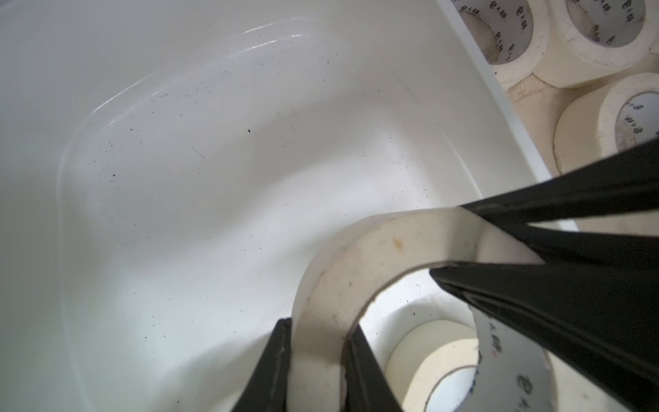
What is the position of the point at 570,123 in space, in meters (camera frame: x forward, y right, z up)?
(0.236, 0.258, 0.074)

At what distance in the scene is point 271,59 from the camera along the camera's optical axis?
0.707 feet

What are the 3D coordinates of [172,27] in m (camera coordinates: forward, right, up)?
(0.175, -0.112, 0.123)

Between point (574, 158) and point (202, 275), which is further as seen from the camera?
point (574, 158)

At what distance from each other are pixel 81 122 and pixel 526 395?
322 millimetres

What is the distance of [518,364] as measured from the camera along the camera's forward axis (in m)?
0.09

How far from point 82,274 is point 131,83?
15.6 cm

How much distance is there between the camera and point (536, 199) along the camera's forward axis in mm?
68

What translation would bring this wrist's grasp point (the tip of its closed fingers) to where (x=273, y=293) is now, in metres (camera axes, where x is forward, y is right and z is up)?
(0.108, -0.041, -0.026)

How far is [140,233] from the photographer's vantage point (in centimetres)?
19.8

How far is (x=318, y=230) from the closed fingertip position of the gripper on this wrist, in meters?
0.12

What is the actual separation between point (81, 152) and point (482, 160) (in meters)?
0.32

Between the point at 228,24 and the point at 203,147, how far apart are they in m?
0.10

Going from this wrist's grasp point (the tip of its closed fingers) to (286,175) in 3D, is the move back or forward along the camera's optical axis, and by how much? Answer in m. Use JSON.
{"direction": "forward", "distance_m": 0.115}

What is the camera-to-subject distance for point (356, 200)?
0.21 m

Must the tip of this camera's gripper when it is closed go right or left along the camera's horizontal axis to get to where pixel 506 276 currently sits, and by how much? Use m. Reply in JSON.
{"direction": "right", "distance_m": 0.054}

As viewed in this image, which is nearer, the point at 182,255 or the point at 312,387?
the point at 312,387

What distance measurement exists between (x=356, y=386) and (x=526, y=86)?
0.31m

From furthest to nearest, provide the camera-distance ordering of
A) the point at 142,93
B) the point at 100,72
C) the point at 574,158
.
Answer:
the point at 574,158
the point at 142,93
the point at 100,72

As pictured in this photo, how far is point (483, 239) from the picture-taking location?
77 millimetres

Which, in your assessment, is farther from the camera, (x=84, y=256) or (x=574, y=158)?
(x=574, y=158)

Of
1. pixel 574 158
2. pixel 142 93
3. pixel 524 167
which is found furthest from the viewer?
pixel 574 158

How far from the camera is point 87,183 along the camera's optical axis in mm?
196

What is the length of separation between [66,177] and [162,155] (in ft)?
0.25

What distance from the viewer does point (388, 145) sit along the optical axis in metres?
0.22

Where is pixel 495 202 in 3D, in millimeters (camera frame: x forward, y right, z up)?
(79, 61, -1)

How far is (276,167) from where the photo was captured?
210 millimetres
